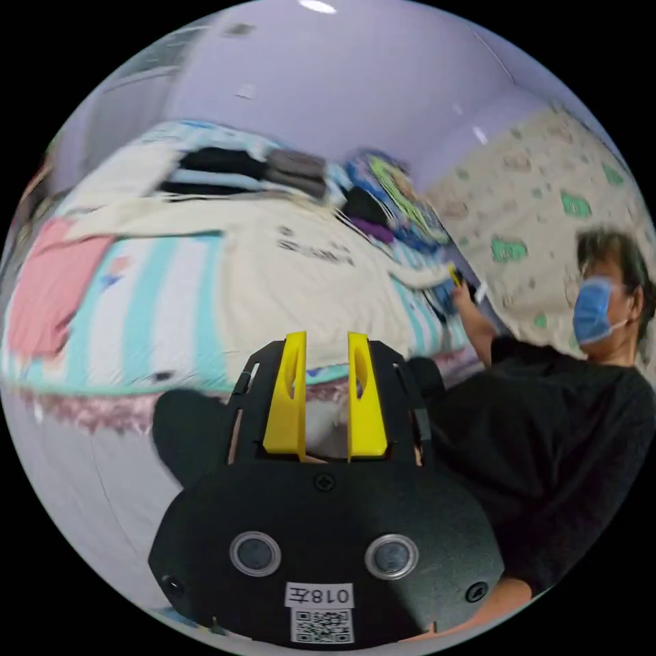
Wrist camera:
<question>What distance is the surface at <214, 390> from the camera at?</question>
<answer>The camera is 27.1 centimetres from the surface at <214, 390>.</answer>
